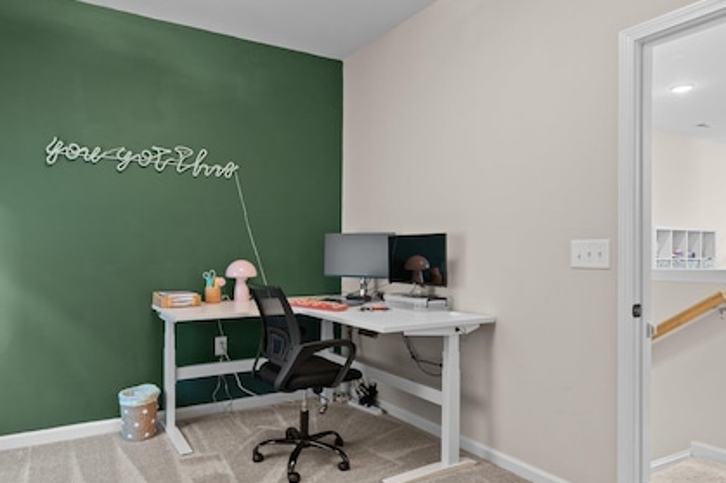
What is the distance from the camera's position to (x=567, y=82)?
2524mm

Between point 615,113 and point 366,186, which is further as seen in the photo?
point 366,186

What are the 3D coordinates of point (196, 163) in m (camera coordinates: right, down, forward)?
(-1.17, -0.55, 3.39)

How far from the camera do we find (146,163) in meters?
3.18

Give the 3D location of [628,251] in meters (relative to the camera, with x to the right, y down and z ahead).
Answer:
(1.10, 0.05, 2.25)

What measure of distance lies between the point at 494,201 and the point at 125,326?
7.89 ft

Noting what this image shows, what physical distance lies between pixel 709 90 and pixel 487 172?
3.39 meters

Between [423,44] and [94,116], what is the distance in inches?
85.6

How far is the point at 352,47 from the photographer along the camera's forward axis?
3.90m

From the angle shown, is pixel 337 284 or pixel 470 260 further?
pixel 337 284

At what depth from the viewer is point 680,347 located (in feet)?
10.6

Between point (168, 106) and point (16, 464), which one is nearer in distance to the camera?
point (16, 464)

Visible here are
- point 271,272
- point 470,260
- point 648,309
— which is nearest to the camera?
point 648,309

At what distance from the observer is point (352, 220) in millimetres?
4029

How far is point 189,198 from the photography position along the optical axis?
3.37m

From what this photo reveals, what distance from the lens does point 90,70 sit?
2.99 metres

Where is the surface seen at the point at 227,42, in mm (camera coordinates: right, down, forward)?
(-988, -1445, 3546)

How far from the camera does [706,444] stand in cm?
309

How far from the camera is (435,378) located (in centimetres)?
336

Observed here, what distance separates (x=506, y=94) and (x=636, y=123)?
0.73m

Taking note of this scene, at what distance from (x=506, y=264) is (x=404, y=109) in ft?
4.39

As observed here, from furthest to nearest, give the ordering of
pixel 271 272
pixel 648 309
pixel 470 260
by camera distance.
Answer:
1. pixel 271 272
2. pixel 470 260
3. pixel 648 309

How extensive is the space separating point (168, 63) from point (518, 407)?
3.04 m
